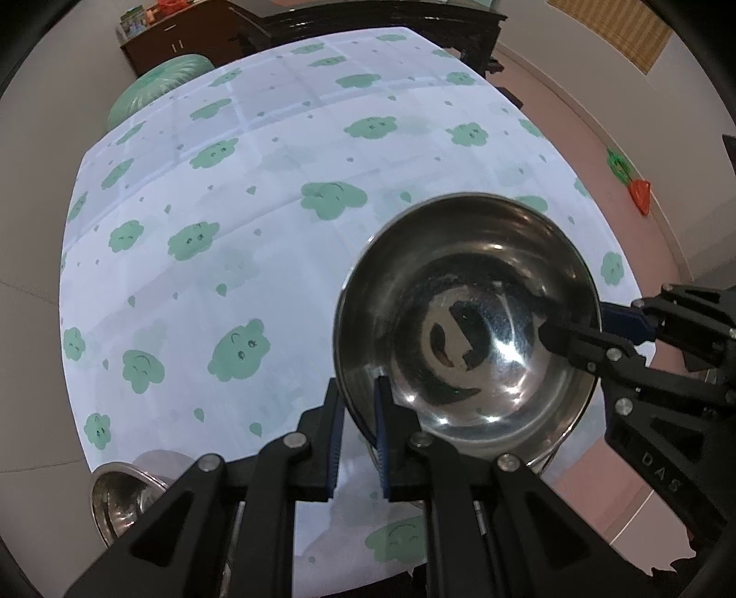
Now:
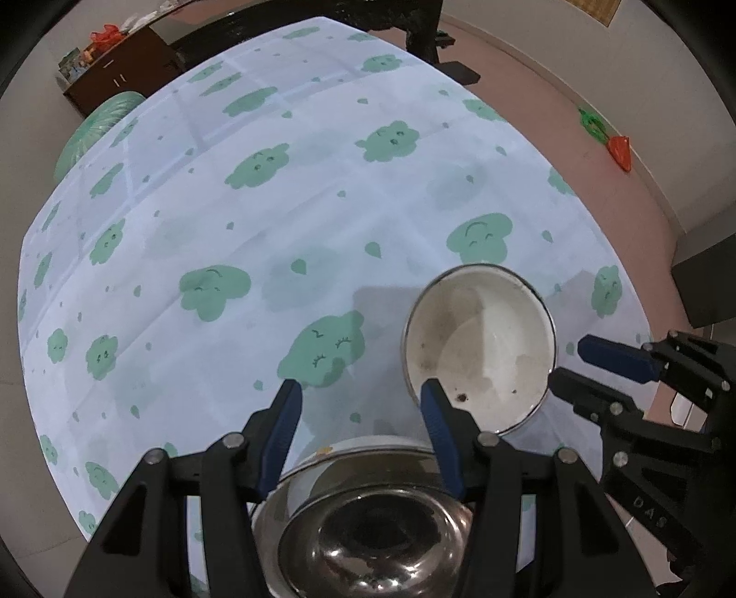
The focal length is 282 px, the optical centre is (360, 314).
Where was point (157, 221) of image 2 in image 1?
[276, 145]
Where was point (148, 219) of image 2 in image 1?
[266, 142]
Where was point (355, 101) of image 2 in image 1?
[443, 102]
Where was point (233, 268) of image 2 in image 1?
[352, 187]
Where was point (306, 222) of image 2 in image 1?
[411, 170]
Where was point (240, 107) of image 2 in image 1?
[351, 83]
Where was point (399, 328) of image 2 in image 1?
hidden
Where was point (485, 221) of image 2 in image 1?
[530, 199]
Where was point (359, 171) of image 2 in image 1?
[448, 148]
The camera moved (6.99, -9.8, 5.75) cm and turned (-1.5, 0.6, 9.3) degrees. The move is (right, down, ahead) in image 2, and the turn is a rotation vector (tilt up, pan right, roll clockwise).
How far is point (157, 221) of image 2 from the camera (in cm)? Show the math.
Same point in image 1: (276, 145)
Lens distortion: too large to triangulate
Estimated depth ≈ 22.0 cm
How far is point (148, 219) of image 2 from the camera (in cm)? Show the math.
Same point in image 1: (266, 142)
Lens distortion: too large to triangulate
Estimated depth ≈ 22.1 cm
